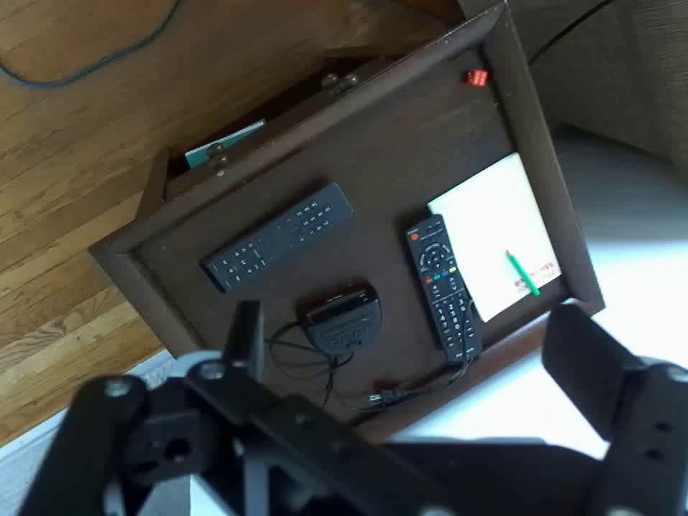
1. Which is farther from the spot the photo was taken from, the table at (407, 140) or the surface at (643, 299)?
The surface at (643, 299)
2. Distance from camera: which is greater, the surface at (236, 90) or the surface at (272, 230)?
The surface at (236, 90)
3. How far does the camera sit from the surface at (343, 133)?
58.4 cm
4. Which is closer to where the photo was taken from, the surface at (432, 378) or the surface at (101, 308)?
The surface at (432, 378)
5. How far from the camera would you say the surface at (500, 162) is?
64.5 cm
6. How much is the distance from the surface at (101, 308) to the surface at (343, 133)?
92.0 cm
